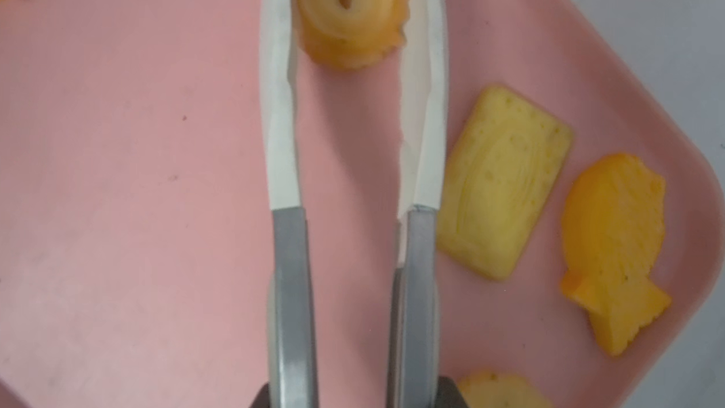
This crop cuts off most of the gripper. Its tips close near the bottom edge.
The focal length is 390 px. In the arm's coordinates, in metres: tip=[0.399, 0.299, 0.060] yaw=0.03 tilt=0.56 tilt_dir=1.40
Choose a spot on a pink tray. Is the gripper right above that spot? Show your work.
Pink tray: pixel (11, 187)
Spot straight below the gripper: (327, 351)
Error right in the image ~ -0.104 m
Error up in the image ~ 0.050 m
Image right, in the arm's axes = (cos(yaw), sin(yaw)) = (cos(0.03), sin(0.03)) = (1.000, 0.030)
Image up, in the arm's axes = (-sin(yaw), cos(yaw)) = (-0.030, 1.000)
Move = error right * image right + error up * image up = -0.104 * (1.000, 0.030) + 0.050 * (-0.030, 1.000) = (-0.105, 0.047) m
New position = tip + move = (0.399, 0.299) + (-0.105, 0.047) = (0.294, 0.346) m
Distance to move = sqrt((-0.105)**2 + 0.047**2) = 0.115 m
Lined up (within 0.02 m)? 0.115 >= 0.02, so no
